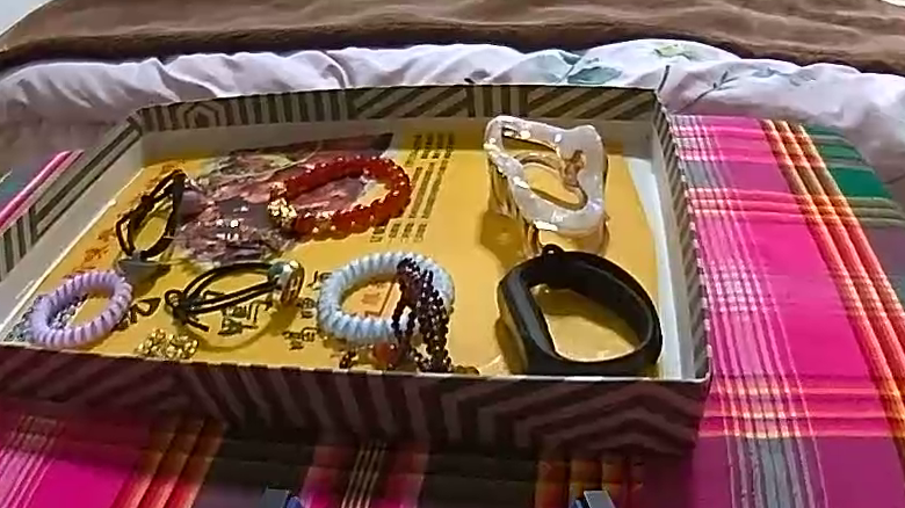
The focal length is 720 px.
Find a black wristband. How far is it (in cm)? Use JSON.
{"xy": [580, 273], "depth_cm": 27.6}
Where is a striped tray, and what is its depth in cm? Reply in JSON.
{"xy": [535, 414], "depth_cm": 21.8}
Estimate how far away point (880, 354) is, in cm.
24.6
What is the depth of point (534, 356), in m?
0.243
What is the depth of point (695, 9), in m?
0.753
